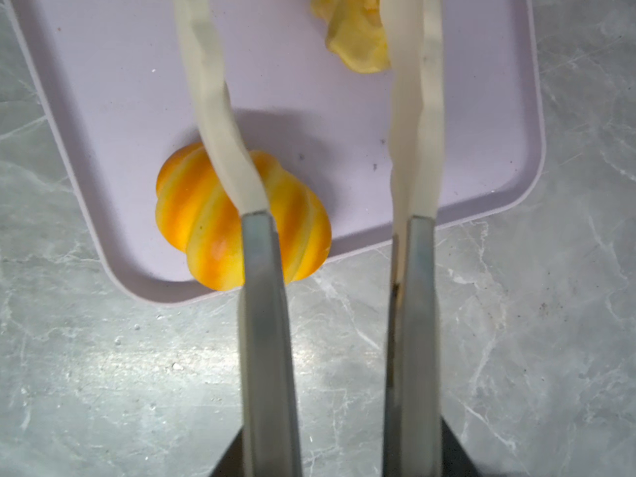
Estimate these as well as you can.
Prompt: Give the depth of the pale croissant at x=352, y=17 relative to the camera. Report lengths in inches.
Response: Around 5.7in.

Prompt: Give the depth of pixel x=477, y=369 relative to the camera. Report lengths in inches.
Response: Around 9.3in.

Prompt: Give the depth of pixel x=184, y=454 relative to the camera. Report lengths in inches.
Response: Around 9.0in.

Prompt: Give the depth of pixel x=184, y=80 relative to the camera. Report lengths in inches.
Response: Around 7.2in.

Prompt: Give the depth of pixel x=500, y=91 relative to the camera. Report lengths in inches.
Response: Around 7.9in.

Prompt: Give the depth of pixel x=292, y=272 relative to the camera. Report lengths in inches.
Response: Around 6.6in.

